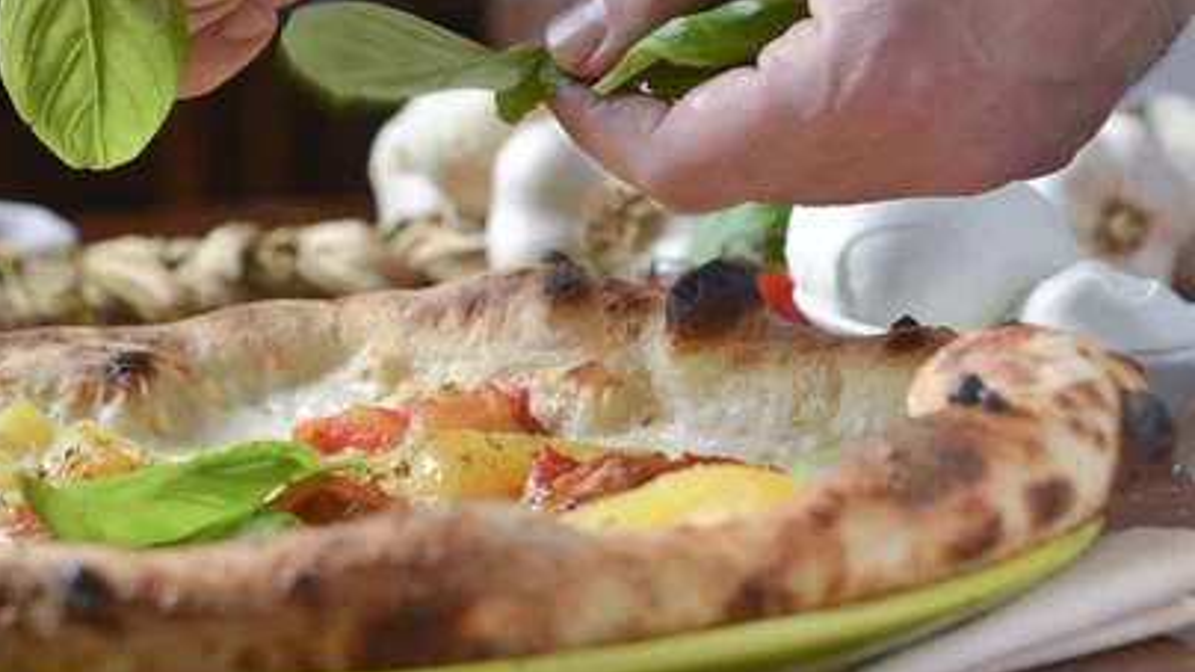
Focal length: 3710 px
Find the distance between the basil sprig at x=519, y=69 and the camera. approximately 726 millimetres
